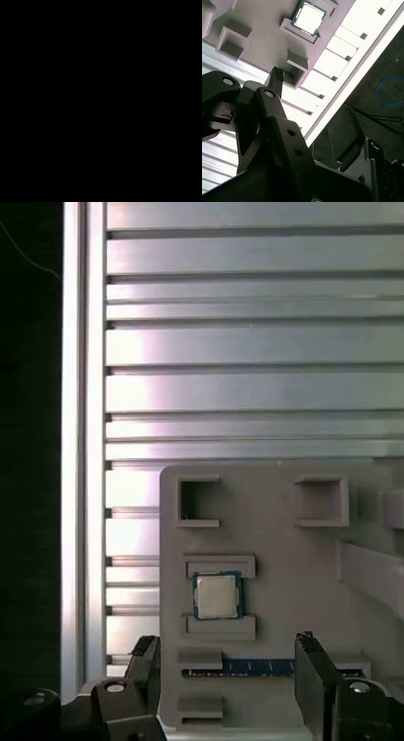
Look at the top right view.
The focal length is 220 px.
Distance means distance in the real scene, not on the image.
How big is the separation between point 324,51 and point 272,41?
0.081 meters

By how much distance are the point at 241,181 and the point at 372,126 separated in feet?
4.959

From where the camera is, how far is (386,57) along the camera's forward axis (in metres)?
1.266

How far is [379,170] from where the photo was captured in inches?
3.78

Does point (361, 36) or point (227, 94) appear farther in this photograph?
point (361, 36)

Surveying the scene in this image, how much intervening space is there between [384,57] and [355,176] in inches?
49.81

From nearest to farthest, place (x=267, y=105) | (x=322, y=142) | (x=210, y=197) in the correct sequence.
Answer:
(x=210, y=197), (x=267, y=105), (x=322, y=142)

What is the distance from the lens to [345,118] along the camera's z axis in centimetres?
15.2

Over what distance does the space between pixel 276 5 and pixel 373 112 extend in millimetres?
1268

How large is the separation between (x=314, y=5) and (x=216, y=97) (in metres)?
0.248

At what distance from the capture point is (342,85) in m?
0.392

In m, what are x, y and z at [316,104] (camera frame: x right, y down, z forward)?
(0.024, 0.006, 0.405)

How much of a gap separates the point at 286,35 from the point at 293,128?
26.6cm

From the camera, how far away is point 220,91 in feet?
0.316

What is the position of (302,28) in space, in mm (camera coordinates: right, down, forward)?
(-1, -101, 316)

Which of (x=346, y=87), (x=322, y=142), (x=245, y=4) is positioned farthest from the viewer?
(x=322, y=142)

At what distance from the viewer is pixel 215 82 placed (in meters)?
0.101

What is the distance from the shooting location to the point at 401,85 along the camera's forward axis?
53.41 inches

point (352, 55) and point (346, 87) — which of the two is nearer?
point (352, 55)

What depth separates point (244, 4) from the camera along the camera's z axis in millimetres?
309

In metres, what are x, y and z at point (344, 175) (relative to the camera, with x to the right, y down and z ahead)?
(0.017, 0.031, 0.091)

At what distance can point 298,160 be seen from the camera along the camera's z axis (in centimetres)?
7.7

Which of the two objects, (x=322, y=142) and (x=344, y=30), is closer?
(x=344, y=30)
